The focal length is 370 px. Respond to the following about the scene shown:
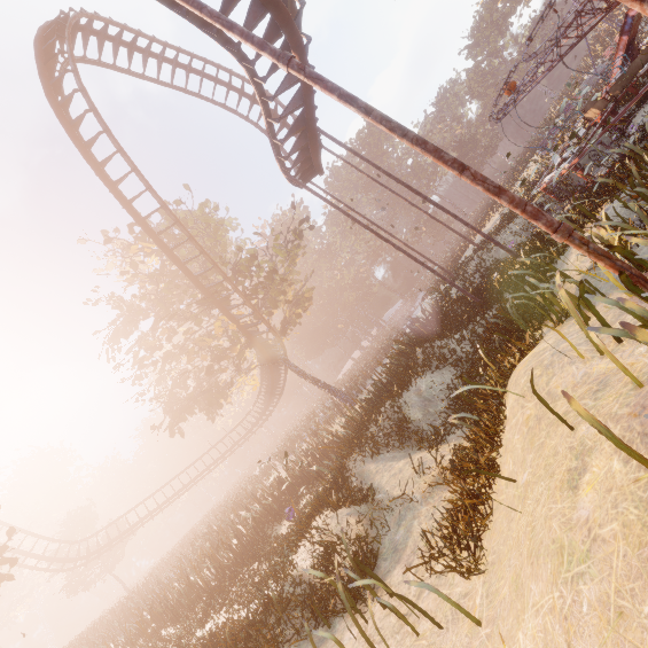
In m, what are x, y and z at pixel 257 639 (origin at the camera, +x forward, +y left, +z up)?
(6.87, 1.26, -6.03)

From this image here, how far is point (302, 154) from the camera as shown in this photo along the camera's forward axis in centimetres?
1425

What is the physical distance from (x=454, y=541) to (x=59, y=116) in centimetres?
2065

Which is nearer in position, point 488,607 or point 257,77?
point 488,607

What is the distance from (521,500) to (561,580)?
1724 mm

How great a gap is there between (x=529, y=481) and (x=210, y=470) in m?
39.7

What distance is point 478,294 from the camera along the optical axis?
51.0ft

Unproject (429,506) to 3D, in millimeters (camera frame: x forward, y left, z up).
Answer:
(7130, -2103, -3630)

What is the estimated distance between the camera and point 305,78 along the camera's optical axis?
4730mm

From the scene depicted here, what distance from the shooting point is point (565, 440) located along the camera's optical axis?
145 inches

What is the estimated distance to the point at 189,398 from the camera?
21.4 meters

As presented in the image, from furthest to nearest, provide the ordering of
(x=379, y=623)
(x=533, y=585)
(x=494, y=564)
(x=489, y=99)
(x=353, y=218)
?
(x=489, y=99) > (x=353, y=218) > (x=379, y=623) > (x=494, y=564) > (x=533, y=585)

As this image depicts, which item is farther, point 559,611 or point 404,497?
point 404,497

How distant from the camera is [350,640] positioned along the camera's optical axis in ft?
18.3

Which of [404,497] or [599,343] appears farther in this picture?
[404,497]

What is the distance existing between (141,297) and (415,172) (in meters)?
54.9

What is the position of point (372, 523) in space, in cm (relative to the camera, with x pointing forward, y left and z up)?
(768, -104, -427)

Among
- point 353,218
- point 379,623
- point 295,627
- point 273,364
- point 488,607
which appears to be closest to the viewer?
point 488,607

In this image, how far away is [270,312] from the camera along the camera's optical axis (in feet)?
79.9

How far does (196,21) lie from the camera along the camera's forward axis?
7.71 meters

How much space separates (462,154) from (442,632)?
61469mm

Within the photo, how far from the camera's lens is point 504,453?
5.66m

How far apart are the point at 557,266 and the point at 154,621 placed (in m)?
20.5
